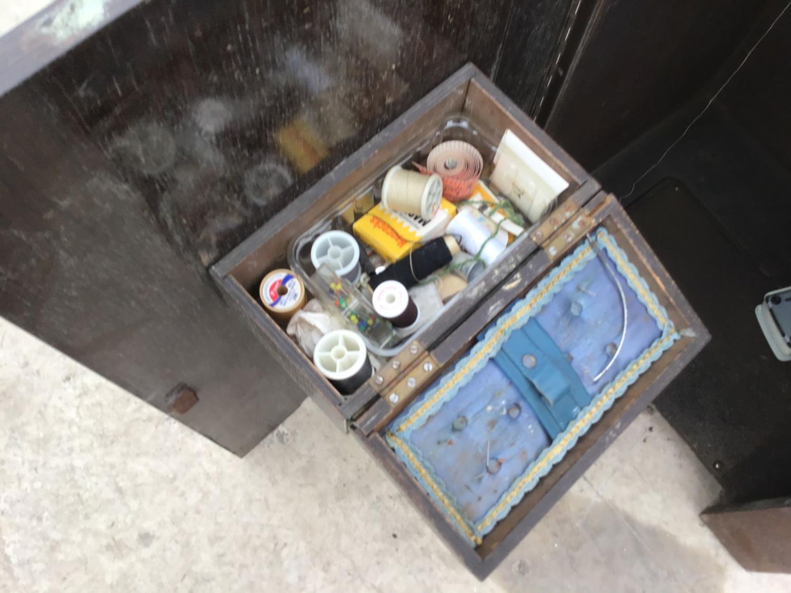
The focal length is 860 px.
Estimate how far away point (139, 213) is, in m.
0.572
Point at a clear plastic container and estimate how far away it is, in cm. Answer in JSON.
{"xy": [373, 197], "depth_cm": 73.6}
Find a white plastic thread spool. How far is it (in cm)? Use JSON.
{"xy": [342, 360], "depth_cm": 65.7}
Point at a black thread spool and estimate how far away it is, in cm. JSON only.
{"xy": [419, 262], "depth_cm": 69.9}
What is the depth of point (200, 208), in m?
0.607
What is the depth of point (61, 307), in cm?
59.5
